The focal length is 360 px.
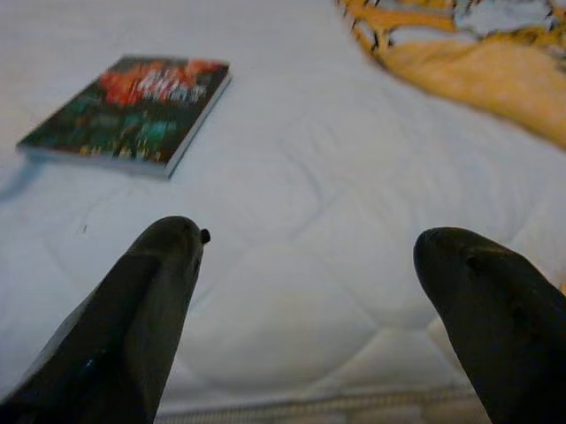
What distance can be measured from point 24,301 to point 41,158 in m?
0.135

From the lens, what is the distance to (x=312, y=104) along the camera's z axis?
1.290 ft

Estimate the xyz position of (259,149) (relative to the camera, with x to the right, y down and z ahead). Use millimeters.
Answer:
(-22, -56, 336)

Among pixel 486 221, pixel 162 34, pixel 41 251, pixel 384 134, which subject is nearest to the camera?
pixel 41 251

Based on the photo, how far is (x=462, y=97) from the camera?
0.402 meters

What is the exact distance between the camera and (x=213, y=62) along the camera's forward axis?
42.8 cm

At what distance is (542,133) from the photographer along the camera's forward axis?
36.3cm

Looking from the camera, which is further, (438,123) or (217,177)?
(438,123)

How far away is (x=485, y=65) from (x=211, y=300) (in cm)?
39.4

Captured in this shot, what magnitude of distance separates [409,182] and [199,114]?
0.210 m

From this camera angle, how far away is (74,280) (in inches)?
9.66

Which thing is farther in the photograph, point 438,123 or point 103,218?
point 438,123

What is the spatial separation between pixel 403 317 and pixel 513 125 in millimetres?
255

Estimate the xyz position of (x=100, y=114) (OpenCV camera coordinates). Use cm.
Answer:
(-17.8, -9.3, 34.7)

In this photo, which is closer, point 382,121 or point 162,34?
point 382,121

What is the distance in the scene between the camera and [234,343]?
0.242m

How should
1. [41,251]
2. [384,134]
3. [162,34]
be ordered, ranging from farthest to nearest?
[162,34]
[384,134]
[41,251]

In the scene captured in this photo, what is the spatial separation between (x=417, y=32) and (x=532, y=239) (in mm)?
362

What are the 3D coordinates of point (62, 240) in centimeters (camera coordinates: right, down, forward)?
(-16.1, 2.3, 25.9)

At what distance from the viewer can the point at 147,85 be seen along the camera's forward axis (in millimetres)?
390

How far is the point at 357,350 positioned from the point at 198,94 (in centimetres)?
29.3

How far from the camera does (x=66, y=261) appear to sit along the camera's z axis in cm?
25.1

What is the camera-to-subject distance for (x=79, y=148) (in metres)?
0.312
